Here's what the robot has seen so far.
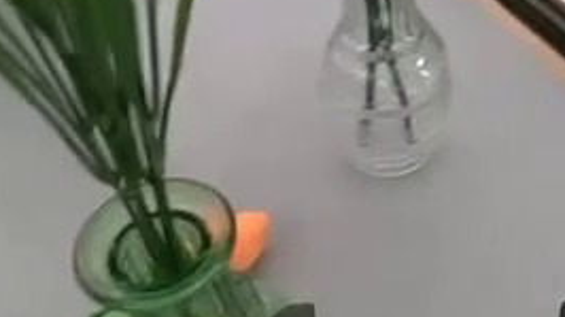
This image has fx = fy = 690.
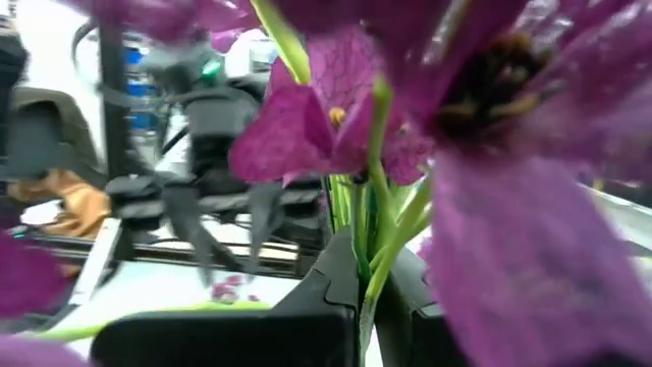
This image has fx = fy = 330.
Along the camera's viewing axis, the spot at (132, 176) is 590 millimetres out.
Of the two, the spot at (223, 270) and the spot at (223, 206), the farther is the spot at (223, 270).
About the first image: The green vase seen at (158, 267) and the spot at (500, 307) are 189 millimetres apart.
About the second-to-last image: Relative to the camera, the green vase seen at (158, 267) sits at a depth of 214 millimetres.
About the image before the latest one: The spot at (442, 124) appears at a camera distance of 390 millimetres.
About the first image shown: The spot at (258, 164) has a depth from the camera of 424 millimetres.
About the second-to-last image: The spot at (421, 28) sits 352 millimetres from the camera.
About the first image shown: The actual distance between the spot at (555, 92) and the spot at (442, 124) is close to 91 millimetres.
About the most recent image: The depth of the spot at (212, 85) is 299 millimetres.
